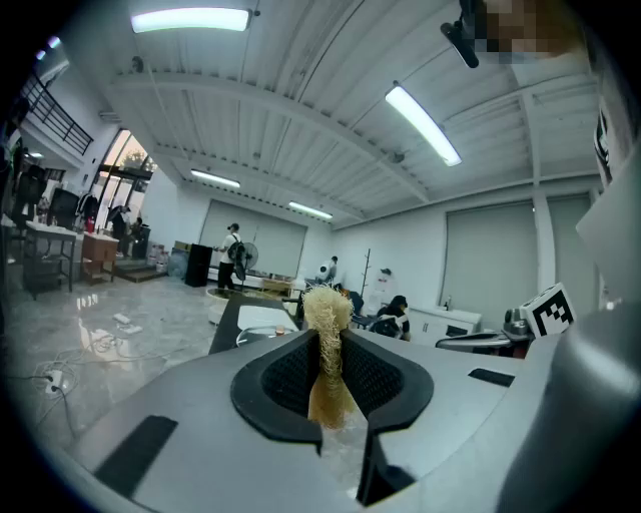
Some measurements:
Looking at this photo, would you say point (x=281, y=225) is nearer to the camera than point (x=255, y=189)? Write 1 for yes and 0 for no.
0
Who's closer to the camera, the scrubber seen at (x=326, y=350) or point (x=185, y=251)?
The scrubber seen at (x=326, y=350) is in front.
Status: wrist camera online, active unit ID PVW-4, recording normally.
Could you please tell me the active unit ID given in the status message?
The active unit ID is PVW-4.
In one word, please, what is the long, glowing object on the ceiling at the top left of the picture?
Light
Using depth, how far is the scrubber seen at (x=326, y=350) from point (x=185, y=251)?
4.87 m
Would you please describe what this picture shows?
A gripper holds a bundle of straw-coloured fibres in a large, bright white room with a few people, tables and equipment in the background.
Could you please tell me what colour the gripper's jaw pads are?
Black
